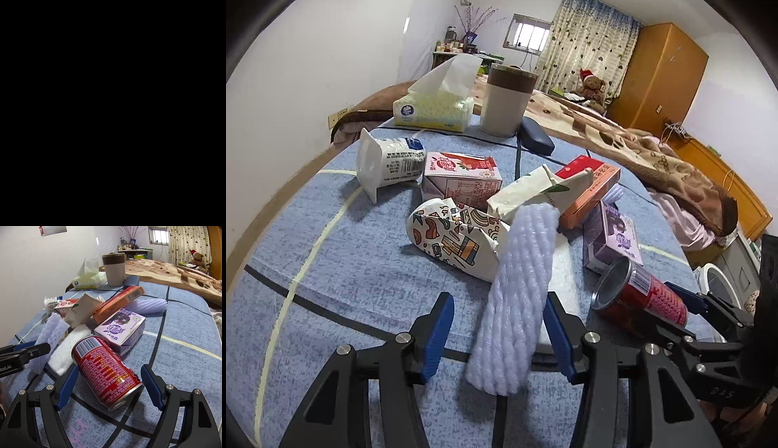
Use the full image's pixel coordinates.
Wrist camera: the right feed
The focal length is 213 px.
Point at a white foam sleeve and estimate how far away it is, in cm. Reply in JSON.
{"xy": [519, 296], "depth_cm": 9.9}
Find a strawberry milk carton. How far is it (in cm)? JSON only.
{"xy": [460, 182], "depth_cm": 17.3}
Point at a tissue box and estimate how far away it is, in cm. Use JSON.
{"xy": [433, 106], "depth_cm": 28.1}
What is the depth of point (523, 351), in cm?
8.8
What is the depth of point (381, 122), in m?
0.466
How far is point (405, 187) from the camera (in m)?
0.195
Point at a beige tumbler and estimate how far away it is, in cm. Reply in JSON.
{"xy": [505, 100], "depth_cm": 29.4}
